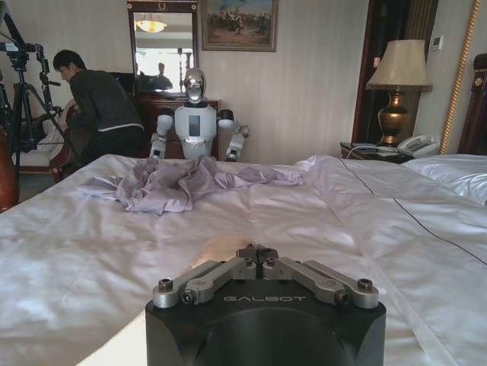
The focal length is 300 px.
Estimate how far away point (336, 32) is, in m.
3.186
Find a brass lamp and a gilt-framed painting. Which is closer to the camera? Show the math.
Brass lamp: at (399, 74), depth ~ 199.0 cm
Gilt-framed painting: at (236, 24), depth ~ 314.2 cm
Compare the depths: 199.0 < 314.2
Closer: brass lamp
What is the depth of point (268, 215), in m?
0.931
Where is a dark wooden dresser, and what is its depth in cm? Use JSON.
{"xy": [151, 106], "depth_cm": 293.2}
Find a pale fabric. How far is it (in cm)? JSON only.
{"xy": [80, 271], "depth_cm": 60.7}
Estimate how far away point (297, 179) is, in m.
1.345
